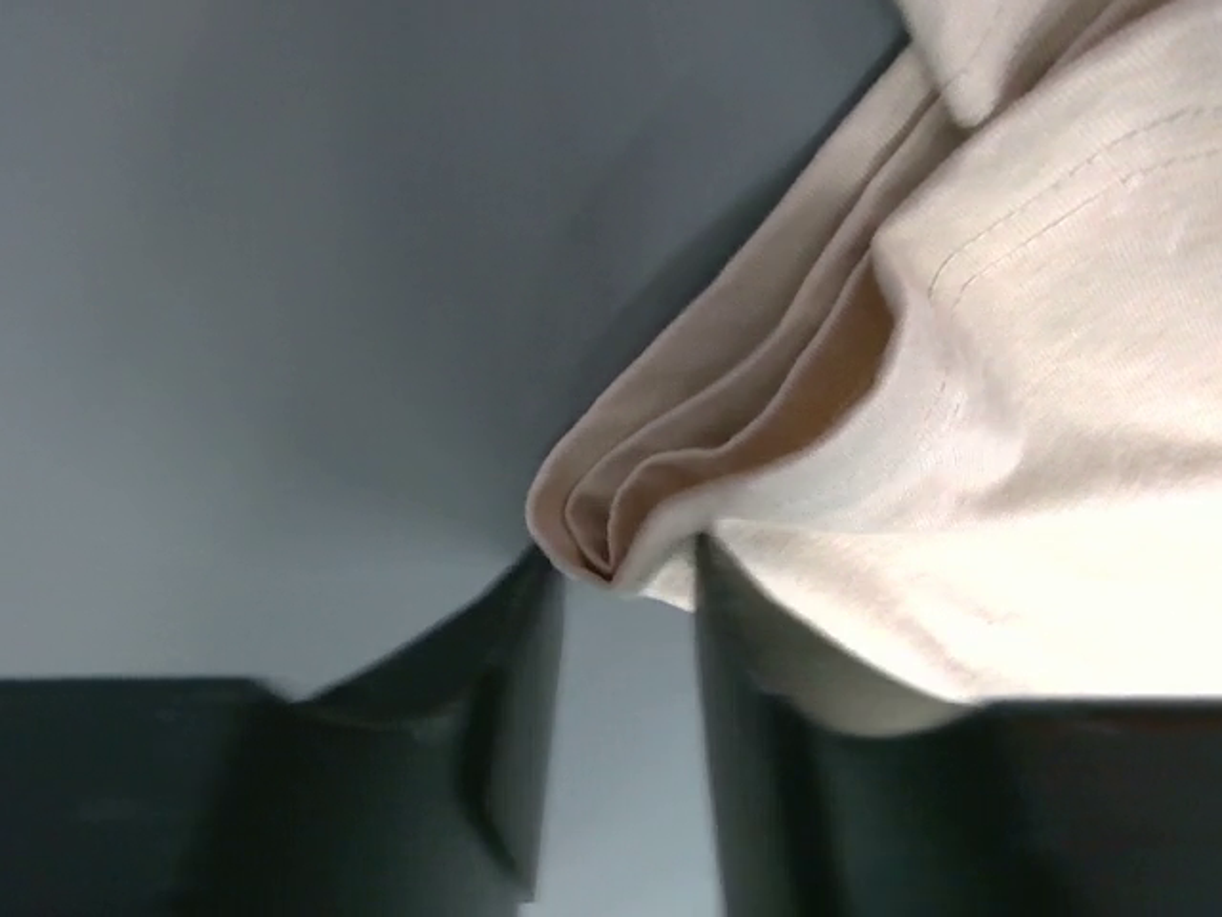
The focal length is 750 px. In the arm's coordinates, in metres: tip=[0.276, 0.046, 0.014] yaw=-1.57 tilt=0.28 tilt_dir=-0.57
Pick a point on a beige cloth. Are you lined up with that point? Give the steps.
Beige cloth: pixel (936, 405)
Spot straight below the gripper: (625, 555)
Gap right in the image ≈ 0.051 m
Gap up in the image ≈ 0.038 m
Image right, in the arm's axes = (cos(yaw), sin(yaw)) = (cos(-1.57), sin(-1.57)) = (0.001, -1.000)
Image up, in the arm's axes = (-sin(yaw), cos(yaw)) = (1.000, 0.001)
Move = gap right · image right + gap up · image up = 0.051 · (0.001, -1.000) + 0.038 · (1.000, 0.001) = (0.038, -0.051) m
Goal = tip + move = (0.276, 0.046) + (0.038, -0.051) = (0.314, -0.005) m
Length of the move = √(0.038² + (-0.051)²) = 0.064 m
Lined up (within 0.02 m)? 0.064 ≥ 0.02, so no
